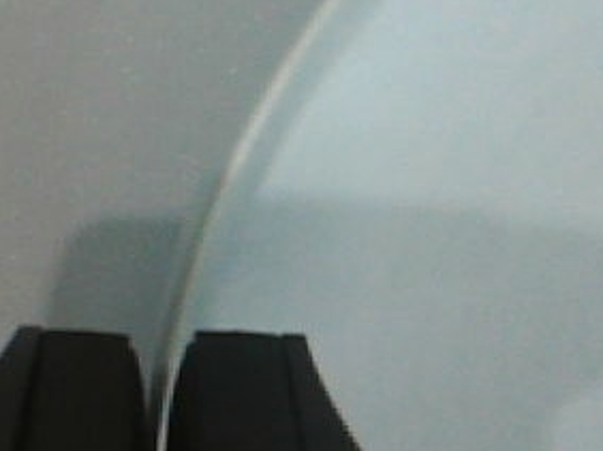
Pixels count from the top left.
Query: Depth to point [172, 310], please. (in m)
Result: ~0.136 meters
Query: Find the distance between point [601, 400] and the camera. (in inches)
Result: ~6.9 inches
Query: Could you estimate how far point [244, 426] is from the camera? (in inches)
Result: ~3.8 inches
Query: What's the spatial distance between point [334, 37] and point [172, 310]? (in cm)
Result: ~4.1 centimeters
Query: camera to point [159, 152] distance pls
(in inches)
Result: ~6.0 inches
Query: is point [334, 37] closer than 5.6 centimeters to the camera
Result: No
